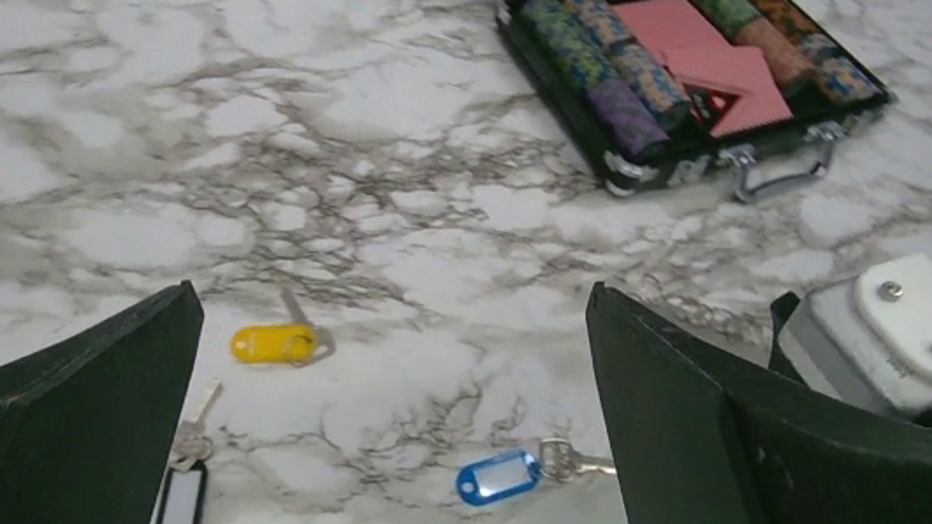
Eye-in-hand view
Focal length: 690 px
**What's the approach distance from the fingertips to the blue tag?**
Around 5.2 cm

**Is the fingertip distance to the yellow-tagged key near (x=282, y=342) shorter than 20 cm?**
Nope

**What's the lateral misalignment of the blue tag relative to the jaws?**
5.0 cm right

